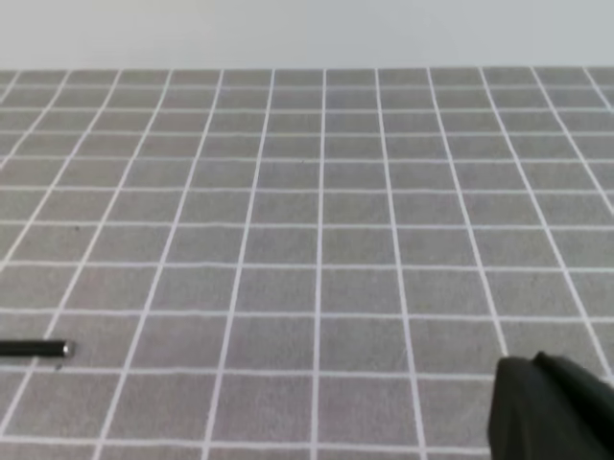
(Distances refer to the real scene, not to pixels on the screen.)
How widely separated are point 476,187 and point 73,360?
310 mm

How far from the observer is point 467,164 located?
1.555ft

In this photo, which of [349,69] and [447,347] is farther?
[349,69]

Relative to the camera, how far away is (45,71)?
580 mm

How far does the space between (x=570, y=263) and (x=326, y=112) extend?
250 mm

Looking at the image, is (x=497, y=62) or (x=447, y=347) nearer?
(x=447, y=347)

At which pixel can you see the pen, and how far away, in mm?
[37, 350], 319 mm

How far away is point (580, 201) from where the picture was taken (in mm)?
439

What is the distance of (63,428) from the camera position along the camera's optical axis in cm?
28.7

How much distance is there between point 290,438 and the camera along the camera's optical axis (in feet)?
0.937

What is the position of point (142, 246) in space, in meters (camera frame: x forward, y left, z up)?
(0.390, 0.103, 0.000)

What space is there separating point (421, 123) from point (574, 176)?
134 millimetres

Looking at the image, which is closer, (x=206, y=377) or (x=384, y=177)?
(x=206, y=377)

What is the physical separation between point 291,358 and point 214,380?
0.142 ft

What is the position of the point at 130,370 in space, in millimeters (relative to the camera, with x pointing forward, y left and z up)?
(314, 89, -66)

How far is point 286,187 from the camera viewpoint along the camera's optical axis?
446 millimetres

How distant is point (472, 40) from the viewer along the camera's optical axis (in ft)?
1.950

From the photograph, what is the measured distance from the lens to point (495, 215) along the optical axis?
424 mm
